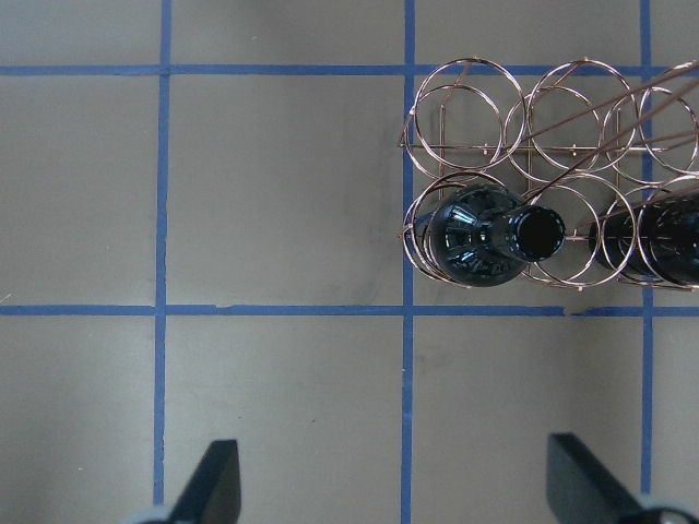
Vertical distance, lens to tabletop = 495 mm
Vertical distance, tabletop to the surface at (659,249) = 127 mm
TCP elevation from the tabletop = 335 mm
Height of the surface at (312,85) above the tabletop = 0 mm
